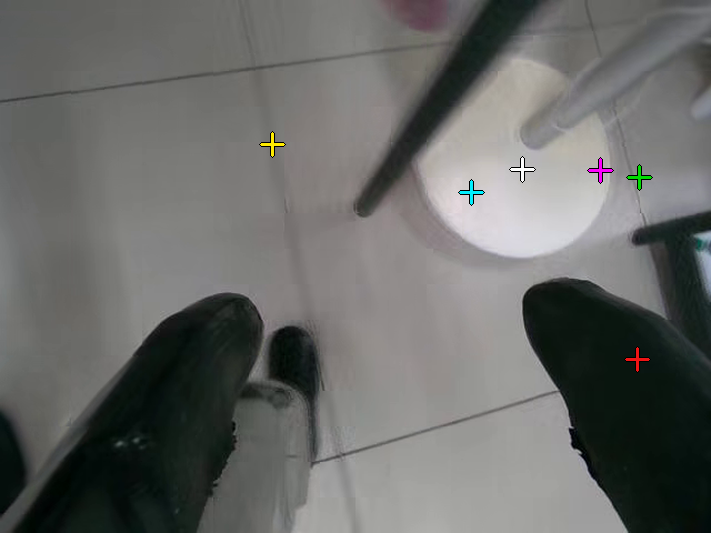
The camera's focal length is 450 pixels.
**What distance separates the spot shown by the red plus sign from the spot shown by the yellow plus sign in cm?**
66.2 cm

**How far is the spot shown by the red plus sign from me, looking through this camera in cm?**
6.8 cm

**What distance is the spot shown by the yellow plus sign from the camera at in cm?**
68.2 cm

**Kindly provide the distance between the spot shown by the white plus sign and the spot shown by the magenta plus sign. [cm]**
13.4 cm

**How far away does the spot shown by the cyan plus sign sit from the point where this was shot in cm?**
67.4 cm

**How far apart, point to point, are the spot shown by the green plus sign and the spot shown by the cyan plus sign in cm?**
34.7 cm

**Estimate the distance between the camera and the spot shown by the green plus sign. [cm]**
78.7 cm

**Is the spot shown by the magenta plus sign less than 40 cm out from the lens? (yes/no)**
No

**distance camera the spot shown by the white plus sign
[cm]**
69.1 cm

